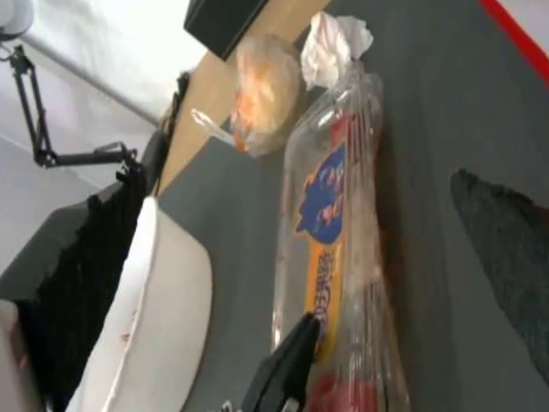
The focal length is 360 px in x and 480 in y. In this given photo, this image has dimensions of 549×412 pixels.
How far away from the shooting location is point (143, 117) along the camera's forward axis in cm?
106.9

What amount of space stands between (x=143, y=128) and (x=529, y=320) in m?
1.099

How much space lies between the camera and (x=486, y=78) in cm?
23.4

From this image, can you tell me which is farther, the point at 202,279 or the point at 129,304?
the point at 129,304

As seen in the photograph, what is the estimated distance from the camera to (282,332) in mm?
267

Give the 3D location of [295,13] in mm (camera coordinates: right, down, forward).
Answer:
(30, -207, 511)

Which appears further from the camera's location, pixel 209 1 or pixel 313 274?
pixel 209 1

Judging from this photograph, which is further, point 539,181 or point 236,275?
point 236,275

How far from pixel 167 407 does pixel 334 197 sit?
28.1 centimetres

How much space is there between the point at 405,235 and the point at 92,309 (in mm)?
210

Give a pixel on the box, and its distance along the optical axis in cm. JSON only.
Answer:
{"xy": [333, 226], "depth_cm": 25.1}

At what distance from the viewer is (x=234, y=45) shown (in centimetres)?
68.8

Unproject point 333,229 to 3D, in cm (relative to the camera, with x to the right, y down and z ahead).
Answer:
(4.1, 1.2, 25.1)

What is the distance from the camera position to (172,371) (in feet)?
1.319

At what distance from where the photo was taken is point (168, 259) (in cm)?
41.2

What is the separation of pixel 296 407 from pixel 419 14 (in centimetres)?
24.9

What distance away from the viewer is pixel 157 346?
387 mm

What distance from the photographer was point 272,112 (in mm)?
390
